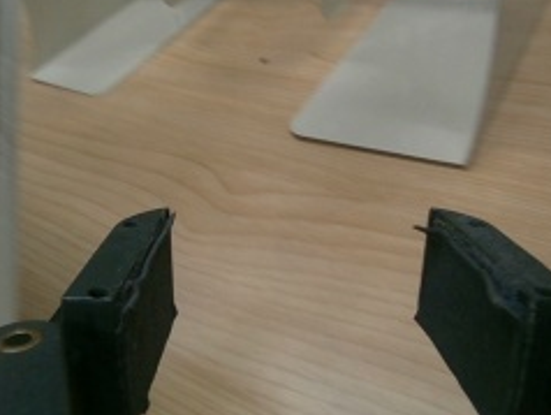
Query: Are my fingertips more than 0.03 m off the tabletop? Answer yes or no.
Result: yes
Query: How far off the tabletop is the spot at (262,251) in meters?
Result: 0.000 m
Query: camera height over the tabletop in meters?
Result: 0.147 m
